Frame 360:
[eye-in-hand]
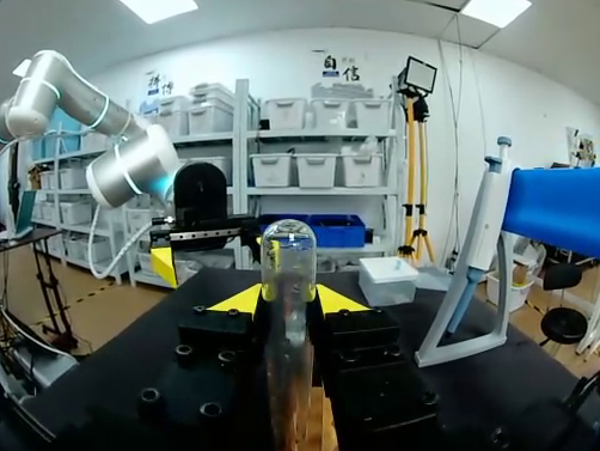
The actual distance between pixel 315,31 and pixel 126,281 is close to 3.3 m.
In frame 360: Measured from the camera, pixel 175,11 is 1.5 m away.
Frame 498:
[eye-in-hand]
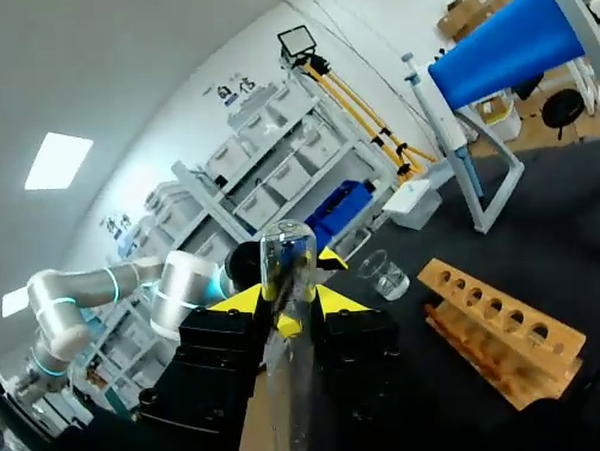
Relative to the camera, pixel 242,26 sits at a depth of 2.0 m.
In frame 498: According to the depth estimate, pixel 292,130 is 2.1 m from the camera.
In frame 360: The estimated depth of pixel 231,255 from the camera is 2.2 m.
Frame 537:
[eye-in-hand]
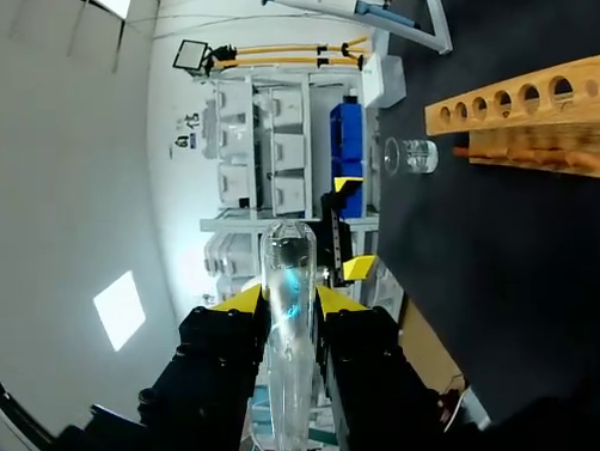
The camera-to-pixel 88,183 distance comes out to 1.5 m.
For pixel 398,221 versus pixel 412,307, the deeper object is pixel 412,307.
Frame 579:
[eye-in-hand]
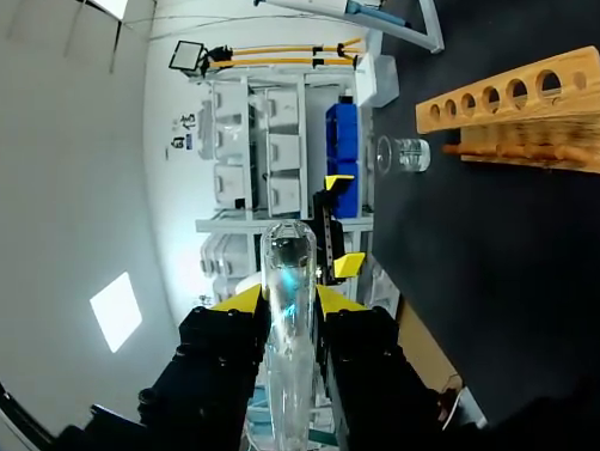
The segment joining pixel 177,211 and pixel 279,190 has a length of 1.3 m.
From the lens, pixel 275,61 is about 1.4 m away.
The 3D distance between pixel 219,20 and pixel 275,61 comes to 1.3 m.
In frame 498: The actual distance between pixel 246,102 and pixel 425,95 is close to 2.3 m.
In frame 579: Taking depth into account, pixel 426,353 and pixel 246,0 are 3.7 m apart.
